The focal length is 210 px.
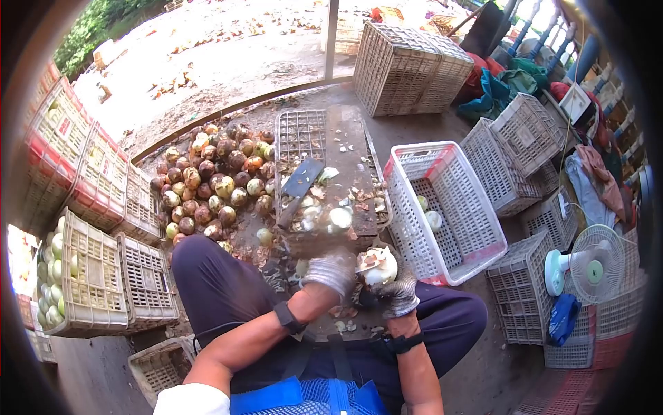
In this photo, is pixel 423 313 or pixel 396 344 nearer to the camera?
pixel 396 344

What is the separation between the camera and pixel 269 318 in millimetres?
329

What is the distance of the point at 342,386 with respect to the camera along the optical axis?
0.826ft

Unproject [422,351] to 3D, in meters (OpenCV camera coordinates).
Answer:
(0.177, 0.255, 0.322)

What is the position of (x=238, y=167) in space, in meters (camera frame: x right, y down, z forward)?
(-0.419, -0.234, 0.891)

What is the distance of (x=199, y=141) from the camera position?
82.2cm

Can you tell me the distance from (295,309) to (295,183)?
1.270 ft

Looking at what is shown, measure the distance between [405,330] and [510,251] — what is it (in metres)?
1.041

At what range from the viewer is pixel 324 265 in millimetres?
369

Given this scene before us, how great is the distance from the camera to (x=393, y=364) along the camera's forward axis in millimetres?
348

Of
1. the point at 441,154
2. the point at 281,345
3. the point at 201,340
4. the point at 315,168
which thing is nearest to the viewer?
the point at 201,340

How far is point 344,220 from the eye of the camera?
57.5 cm

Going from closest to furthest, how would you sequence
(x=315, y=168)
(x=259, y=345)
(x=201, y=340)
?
(x=259, y=345) → (x=201, y=340) → (x=315, y=168)

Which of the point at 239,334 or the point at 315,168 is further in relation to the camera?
the point at 315,168

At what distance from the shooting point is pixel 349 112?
745 millimetres

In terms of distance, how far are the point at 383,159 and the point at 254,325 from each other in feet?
3.166

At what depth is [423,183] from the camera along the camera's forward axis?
990 mm

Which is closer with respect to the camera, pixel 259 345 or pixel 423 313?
pixel 259 345

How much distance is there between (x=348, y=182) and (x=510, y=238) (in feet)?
7.329

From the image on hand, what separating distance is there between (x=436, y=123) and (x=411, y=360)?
140.0cm

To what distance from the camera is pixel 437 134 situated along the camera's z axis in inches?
46.62

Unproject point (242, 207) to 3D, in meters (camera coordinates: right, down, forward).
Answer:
(-0.374, -0.048, 0.862)

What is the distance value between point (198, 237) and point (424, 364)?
494 mm
